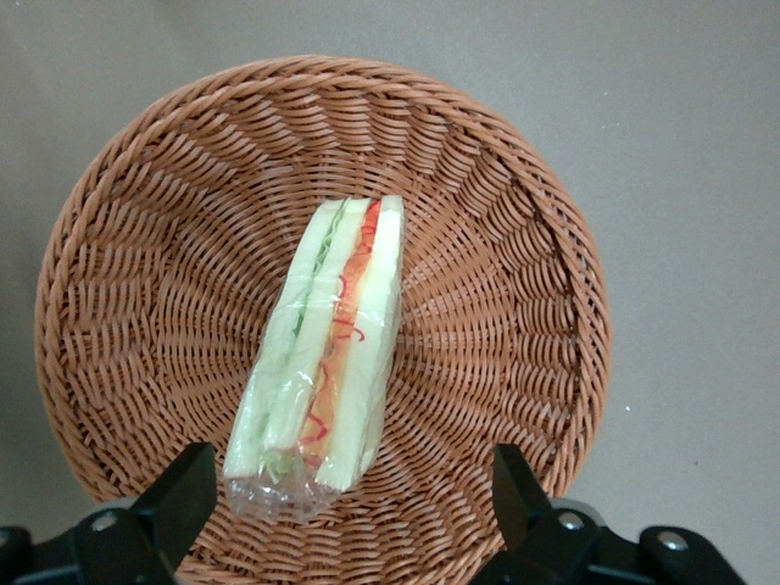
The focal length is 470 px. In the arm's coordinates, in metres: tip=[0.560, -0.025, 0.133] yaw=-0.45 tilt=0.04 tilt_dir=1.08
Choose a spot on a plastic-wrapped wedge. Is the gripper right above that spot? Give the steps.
Plastic-wrapped wedge: pixel (333, 366)
Going straight down, the gripper lands at: (360, 434)
Error right in the picture ≈ -0.011 m
Error up in the picture ≈ 0.023 m
Picture right, in the arm's axes = (cos(yaw), sin(yaw)) = (cos(-0.45), sin(-0.45)) = (0.900, -0.435)
Picture up, in the arm's axes = (-sin(yaw), cos(yaw)) = (0.435, 0.900)
Move = error right × picture right + error up × picture up = -0.011 × (0.900, -0.435) + 0.023 × (0.435, 0.900) = (0.000, 0.025) m
Target = tip + move = (0.560, -0.025) + (0.000, 0.025) = (0.560, 0.000) m
Distance to move = √(0.000² + 0.025²) = 0.025 m
Lined up (within 0.02 m)? 0.025 ≥ 0.02, so no
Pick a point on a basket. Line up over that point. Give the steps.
Basket: pixel (511, 244)
Going straight down, the gripper lands at: (360, 434)
Error right in the picture ≈ 0.079 m
Error up in the picture ≈ 0.069 m
Picture right, in the arm's axes = (cos(yaw), sin(yaw)) = (cos(-0.45), sin(-0.45)) = (0.900, -0.435)
Picture up, in the arm's axes = (-sin(yaw), cos(yaw)) = (0.435, 0.900)
Move = error right × picture right + error up × picture up = 0.079 × (0.900, -0.435) + 0.069 × (0.435, 0.900) = (0.101, 0.028) m
Target = tip + move = (0.560, -0.025) + (0.101, 0.028) = (0.661, 0.003) m
Distance to move = √(0.101² + 0.028²) = 0.105 m
Lined up before the move (within 0.02 m)? 0.105 ≥ 0.02, so no
